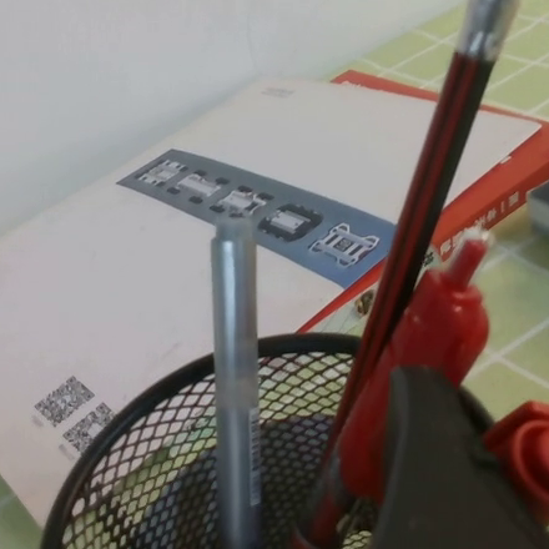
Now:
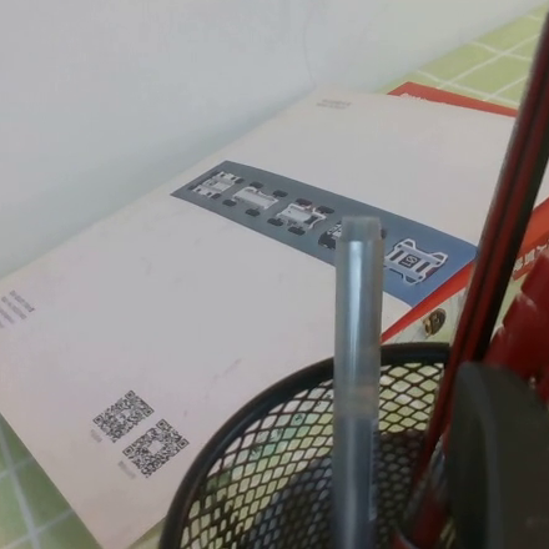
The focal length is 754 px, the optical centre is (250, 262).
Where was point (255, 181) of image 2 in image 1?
[199, 169]
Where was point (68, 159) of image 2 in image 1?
[12, 148]
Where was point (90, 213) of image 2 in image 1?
[37, 203]
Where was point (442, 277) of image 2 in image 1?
[373, 259]
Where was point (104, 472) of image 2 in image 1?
[45, 456]
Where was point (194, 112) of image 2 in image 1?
[139, 101]
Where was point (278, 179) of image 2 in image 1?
[221, 166]
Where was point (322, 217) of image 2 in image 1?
[262, 203]
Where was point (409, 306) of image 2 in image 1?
[342, 288]
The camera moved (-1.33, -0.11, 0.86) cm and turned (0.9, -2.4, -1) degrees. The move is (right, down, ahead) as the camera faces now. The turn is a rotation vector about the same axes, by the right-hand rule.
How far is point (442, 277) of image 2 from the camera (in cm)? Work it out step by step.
Same point in image 1: (373, 259)
Lens distortion: small
Corrected for the turn = (373, 259) rotated by (-0.9, 2.4, 1) degrees = (406, 273)
Parallax in x = 406 - 442 = -36 px
Pixels from centre = 406 - 250 = 156 px
Depth = (focal length × move right - pixels from centre × move ahead) / parallax = (754 × (-1.33) - 156 × 0.86) / (-36) = (-1002.82 - 134.16) / (-36) = -1136.98 / (-36) = 31.6 cm
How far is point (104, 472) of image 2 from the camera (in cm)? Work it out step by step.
Same point in image 1: (45, 456)
Lens distortion: small
Corrected for the turn = (45, 456) rotated by (-0.9, 2.4, 1) degrees = (74, 463)
Parallax in x = 74 - 104 = -30 px
Pixels from centre = 74 - 250 = -176 px
Depth = (focal length × move right - pixels from centre × move ahead) / parallax = (754 × (-1.33) - (-176) × 0.86) / (-30) = (-1002.82 - (-151.36)) / (-30) = -851.46 / (-30) = 28.4 cm
